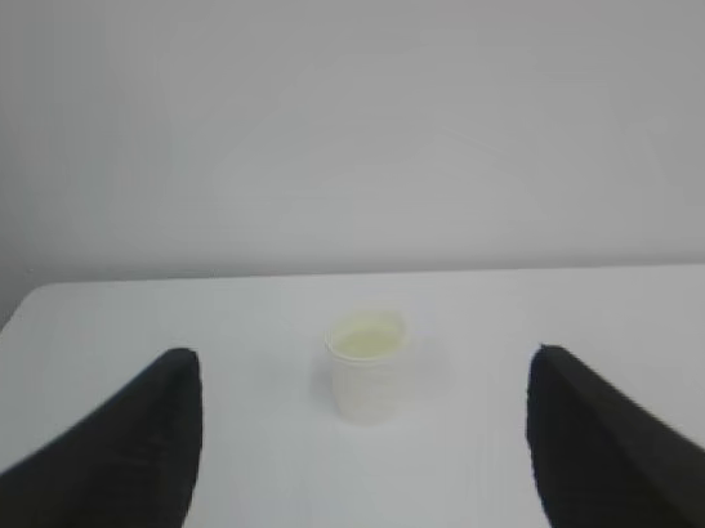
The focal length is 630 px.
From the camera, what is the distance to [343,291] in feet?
2.41

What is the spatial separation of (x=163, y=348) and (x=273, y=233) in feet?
0.64

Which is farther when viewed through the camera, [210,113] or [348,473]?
[210,113]

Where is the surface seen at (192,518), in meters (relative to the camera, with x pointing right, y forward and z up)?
(-0.120, 0.490, -0.190)

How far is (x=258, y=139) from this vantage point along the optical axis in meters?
0.69

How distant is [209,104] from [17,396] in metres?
0.34

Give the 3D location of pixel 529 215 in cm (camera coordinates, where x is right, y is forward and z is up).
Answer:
(21.2, 76.1, 5.8)

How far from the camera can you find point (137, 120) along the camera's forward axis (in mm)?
675

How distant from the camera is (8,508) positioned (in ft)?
0.24

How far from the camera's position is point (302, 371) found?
2.049 ft

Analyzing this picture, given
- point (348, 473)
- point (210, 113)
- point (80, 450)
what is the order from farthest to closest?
point (210, 113)
point (348, 473)
point (80, 450)

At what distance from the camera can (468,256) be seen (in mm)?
799

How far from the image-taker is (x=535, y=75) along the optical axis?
64.9 cm

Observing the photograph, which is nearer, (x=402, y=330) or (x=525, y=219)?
(x=402, y=330)

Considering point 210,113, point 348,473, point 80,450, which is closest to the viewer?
point 80,450

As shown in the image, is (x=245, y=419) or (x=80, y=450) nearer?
(x=80, y=450)

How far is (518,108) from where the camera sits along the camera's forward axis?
2.209ft

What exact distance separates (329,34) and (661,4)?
324 millimetres

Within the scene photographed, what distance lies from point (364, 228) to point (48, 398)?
0.38 m

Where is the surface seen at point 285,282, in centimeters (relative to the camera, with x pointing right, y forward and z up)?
(-7.9, 75.2, -2.2)

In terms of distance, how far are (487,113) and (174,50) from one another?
33.2 centimetres

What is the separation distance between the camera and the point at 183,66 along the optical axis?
2.094ft

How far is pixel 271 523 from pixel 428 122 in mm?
423
